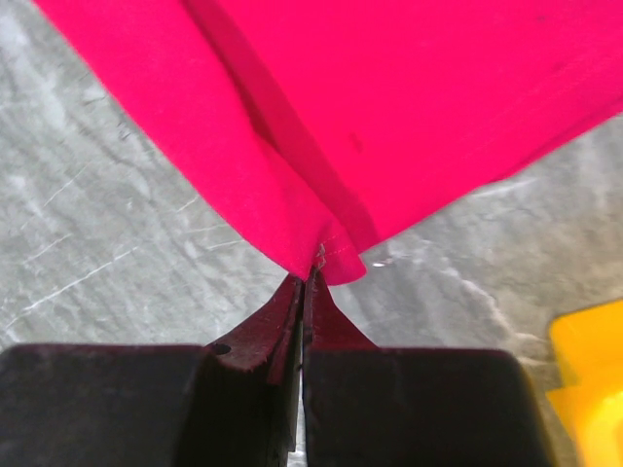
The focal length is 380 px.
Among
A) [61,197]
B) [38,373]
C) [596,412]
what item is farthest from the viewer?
[61,197]

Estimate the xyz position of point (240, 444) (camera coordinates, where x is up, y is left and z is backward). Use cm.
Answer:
(-2.8, 1.0, -5.0)

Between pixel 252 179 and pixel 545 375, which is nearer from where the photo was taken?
pixel 252 179

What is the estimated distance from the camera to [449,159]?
6.32 inches

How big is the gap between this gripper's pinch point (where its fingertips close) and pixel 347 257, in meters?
0.036

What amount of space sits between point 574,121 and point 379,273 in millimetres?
103

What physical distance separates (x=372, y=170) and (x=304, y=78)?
0.156 ft

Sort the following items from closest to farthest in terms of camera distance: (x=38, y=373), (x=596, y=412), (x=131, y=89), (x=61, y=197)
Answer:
(x=38, y=373), (x=596, y=412), (x=131, y=89), (x=61, y=197)

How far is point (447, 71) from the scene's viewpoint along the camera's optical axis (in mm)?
149

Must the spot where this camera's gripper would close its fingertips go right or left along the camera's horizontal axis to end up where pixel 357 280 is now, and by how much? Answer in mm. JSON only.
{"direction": "right", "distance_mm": 24}

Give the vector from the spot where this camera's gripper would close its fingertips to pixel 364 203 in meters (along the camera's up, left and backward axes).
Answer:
(0.031, -0.026, -0.023)

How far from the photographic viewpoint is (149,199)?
184 millimetres

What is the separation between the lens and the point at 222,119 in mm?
163

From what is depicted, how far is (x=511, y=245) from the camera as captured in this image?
17.4cm

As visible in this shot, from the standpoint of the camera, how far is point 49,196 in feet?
0.620

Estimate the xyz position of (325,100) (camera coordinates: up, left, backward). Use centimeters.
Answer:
(5.4, -0.3, -15.8)

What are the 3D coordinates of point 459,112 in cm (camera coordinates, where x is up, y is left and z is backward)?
(4.8, -5.7, -15.4)

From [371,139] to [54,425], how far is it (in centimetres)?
14.8

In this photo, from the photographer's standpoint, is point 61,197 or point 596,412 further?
point 61,197

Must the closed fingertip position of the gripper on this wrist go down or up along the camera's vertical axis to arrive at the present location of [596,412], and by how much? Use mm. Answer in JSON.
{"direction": "down", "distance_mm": 47}

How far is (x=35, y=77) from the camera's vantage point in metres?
0.167

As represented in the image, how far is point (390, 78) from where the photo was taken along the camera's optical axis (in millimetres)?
152

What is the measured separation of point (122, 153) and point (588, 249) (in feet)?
0.713

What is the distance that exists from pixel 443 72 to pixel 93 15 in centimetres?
14.2

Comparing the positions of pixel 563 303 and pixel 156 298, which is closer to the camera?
pixel 563 303

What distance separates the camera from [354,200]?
172mm

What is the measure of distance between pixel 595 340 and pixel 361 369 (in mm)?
182
